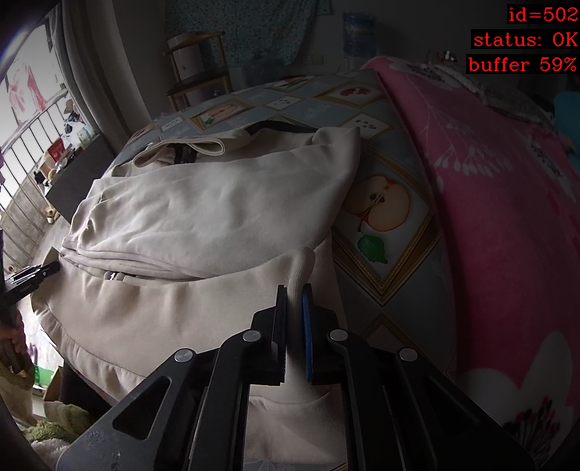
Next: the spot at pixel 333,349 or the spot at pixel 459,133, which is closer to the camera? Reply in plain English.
The spot at pixel 333,349 is the nearer one.
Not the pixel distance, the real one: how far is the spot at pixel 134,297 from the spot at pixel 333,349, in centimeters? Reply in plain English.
19 centimetres
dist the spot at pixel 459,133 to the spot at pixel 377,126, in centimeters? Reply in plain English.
13 centimetres or so.
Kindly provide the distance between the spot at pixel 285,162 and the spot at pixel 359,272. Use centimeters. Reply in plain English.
About 15 centimetres, straight-line.
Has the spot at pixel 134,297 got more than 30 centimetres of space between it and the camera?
No
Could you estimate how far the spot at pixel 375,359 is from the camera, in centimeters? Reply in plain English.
The spot at pixel 375,359 sits about 6 centimetres away.
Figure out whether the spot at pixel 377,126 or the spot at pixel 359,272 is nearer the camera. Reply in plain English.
That would be the spot at pixel 359,272.
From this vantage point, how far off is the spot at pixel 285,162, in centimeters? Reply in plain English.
About 24 centimetres.
